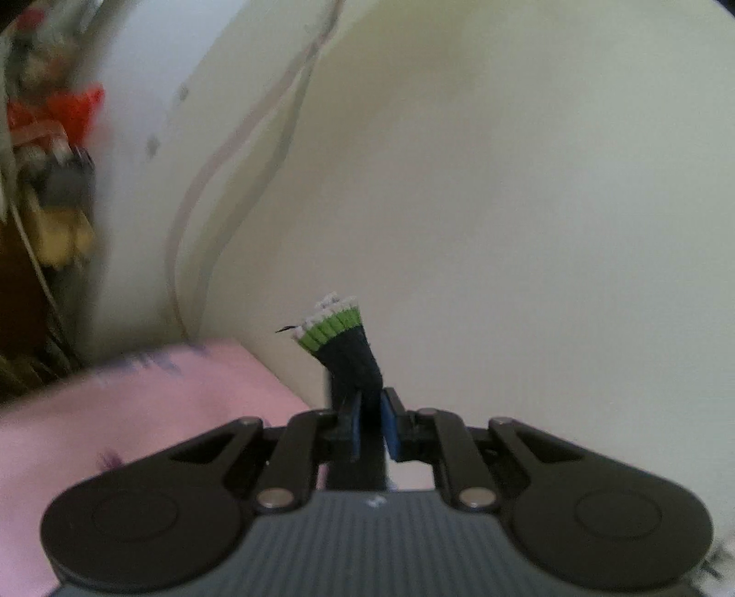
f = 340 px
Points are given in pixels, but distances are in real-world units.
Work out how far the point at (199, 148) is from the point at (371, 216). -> I get 219 millimetres.
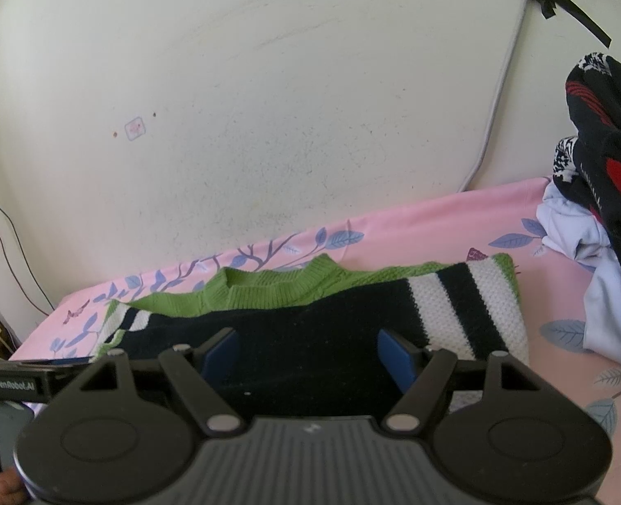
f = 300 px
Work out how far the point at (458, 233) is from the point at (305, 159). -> I get 171 millimetres.
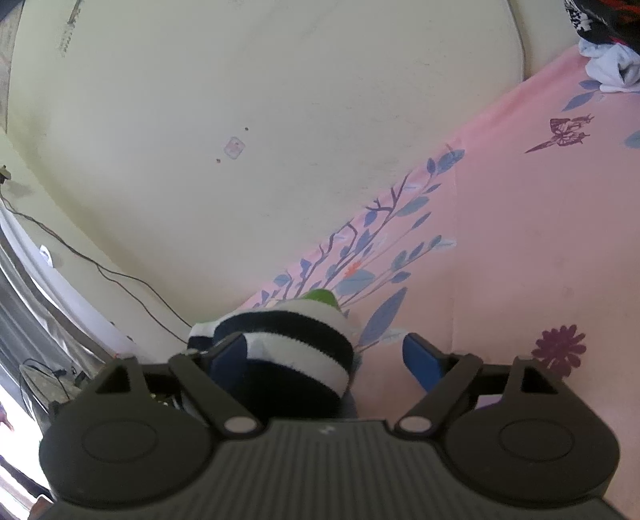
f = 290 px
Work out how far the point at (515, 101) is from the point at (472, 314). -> I get 273 millimetres.
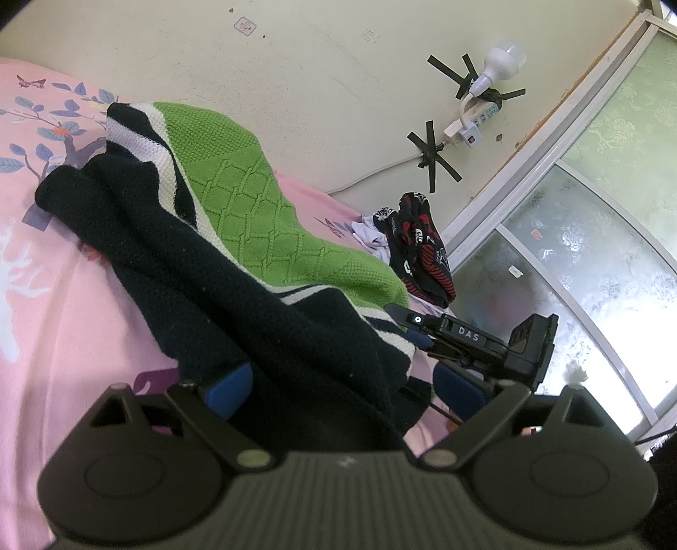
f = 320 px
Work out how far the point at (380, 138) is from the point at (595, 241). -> I get 564 millimetres.
